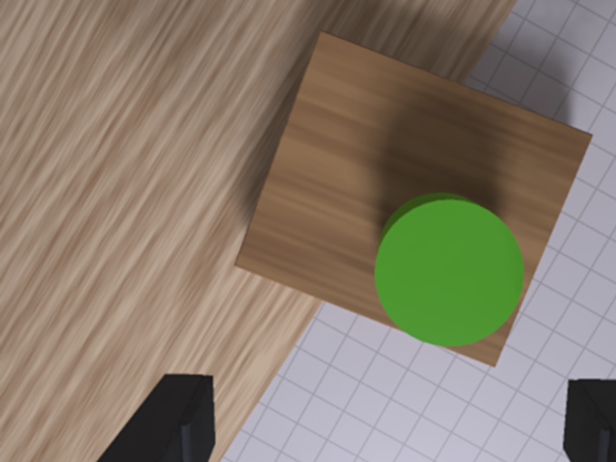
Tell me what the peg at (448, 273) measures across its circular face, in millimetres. 38 millimetres.
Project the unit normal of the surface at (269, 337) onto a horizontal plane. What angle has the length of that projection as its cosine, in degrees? 90°.
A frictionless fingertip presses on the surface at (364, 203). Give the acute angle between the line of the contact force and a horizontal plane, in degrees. 90°.
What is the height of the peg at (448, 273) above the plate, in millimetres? 31 millimetres.
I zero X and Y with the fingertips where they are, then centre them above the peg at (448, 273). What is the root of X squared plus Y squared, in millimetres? 31 millimetres.
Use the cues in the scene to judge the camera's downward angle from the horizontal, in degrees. 80°.
